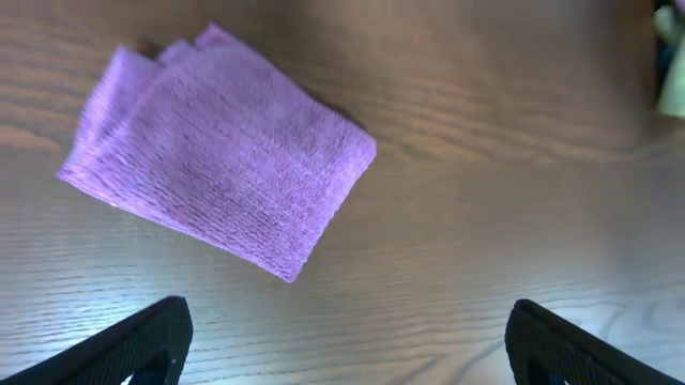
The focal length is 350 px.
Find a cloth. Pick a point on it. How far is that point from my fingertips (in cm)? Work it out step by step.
Where the fingertips would meet: at (341, 315), depth ~ 9.5 cm
Cloth: at (218, 150), depth ~ 20.4 cm
Ahead = object depth - fingertip depth = 20.4 - 9.5 = 10.9 cm
Right of the fingertips ~ -7.3 cm
Down from the fingertips ~ -5.9 cm
Straight-line distance = sqrt(ahead**2 + right**2 + down**2) = sqrt(10.9**2 + (-7.3)**2 + (-5.9)**2) = 14.4 cm
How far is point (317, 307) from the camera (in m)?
0.272
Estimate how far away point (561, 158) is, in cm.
38.7
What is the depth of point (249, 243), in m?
0.216
